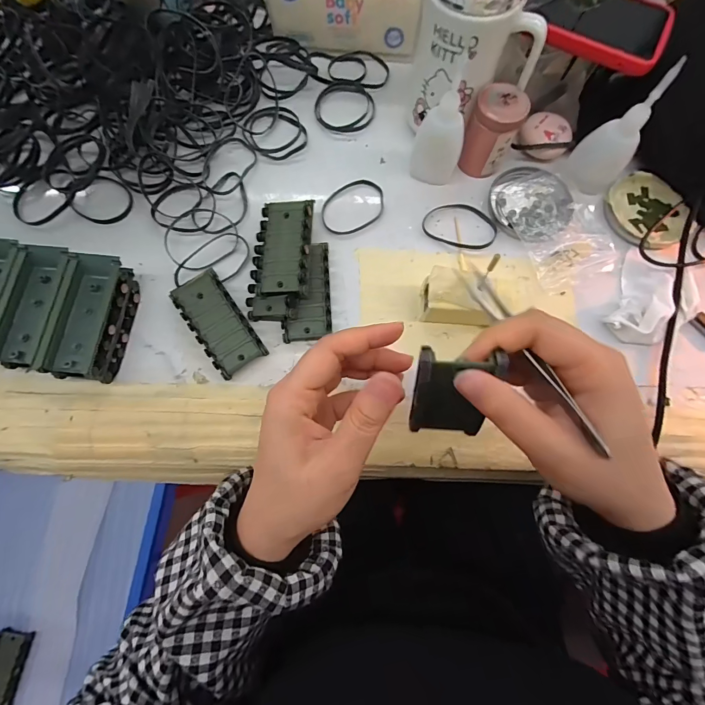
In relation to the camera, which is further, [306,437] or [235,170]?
[235,170]

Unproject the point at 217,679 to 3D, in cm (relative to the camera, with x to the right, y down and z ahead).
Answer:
(-7.7, 18.5, 20.2)

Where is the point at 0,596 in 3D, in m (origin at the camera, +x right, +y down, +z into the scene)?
(-0.502, 0.348, 0.508)

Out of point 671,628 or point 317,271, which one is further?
point 317,271

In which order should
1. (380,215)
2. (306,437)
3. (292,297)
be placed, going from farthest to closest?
(380,215)
(292,297)
(306,437)

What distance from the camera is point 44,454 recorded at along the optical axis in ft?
0.93

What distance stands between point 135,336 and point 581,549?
14.30 inches

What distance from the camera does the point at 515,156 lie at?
0.37 metres

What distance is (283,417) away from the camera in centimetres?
19.0

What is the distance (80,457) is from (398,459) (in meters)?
0.25

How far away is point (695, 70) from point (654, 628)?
43.3cm

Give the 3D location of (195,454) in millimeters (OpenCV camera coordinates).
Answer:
(-124, 80, 282)

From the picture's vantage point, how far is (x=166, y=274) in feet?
1.07

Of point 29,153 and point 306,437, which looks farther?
point 29,153

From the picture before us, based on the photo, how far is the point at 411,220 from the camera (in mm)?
347

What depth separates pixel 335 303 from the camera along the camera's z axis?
0.32 meters

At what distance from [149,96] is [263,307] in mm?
227

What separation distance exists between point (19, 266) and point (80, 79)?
22.5cm

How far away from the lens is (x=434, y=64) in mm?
303

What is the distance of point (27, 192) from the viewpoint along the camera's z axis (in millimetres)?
351

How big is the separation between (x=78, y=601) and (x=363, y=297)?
58.1 cm

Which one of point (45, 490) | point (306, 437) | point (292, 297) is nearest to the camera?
point (306, 437)

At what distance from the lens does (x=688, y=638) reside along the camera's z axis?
0.18 metres
